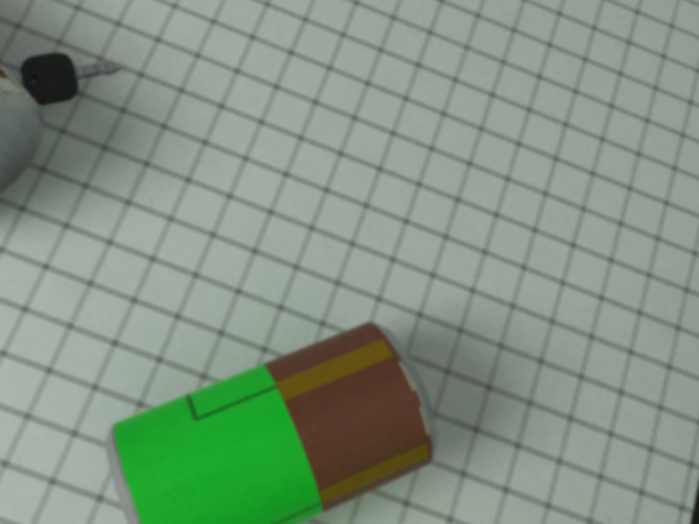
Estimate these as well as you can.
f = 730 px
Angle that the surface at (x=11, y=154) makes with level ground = 90 degrees
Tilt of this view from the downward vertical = 18 degrees
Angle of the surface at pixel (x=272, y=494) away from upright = 60 degrees
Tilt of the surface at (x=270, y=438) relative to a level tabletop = 5 degrees
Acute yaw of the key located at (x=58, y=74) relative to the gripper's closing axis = 16 degrees
